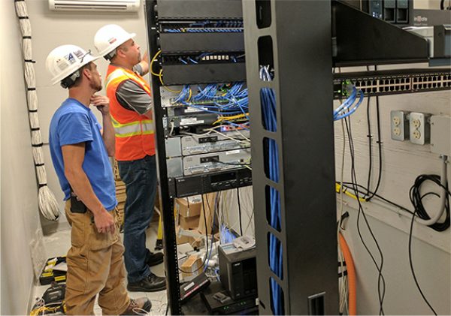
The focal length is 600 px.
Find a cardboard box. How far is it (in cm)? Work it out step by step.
Pixel: (207, 213)
Opposite edges: (204, 233), (210, 193)
Span in the image = √((210 − 204)² + (233 − 193)²) = 40 px
Physical span ≈ 30.6 cm
Distance from the camera = focal length × physical span / span in the image = 600 × 30.6 / 40 = 459.0 cm
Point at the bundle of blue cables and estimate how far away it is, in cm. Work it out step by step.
Pixel: (218, 100)
Opposite edges: (178, 94), (248, 106)
Span in the image = √((248 − 178)² + (106 − 94)²) = 71 px
Physical span ≈ 34.5 cm
Distance from the camera = focal length × physical span / span in the image = 600 × 34.5 / 71 = 291.5 cm
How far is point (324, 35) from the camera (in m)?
1.81
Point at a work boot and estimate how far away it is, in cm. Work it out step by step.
Pixel: (148, 284)
Opposite edges: (127, 287), (165, 281)
Span in the image = √((165 − 127)² + (287 − 281)²) = 38 px
Physical span ≈ 25.4 cm
Distance from the camera = focal length × physical span / span in the image = 600 × 25.4 / 38 = 401.1 cm
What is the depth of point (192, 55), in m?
2.82
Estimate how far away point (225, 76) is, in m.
2.87
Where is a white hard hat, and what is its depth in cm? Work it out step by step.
Pixel: (67, 61)
Opposite edges: (46, 69), (90, 52)
Span in the image = √((90 − 46)² + (69 − 52)²) = 47 px
Physical span ≈ 25.2 cm
Distance from the camera = focal length × physical span / span in the image = 600 × 25.2 / 47 = 321.7 cm
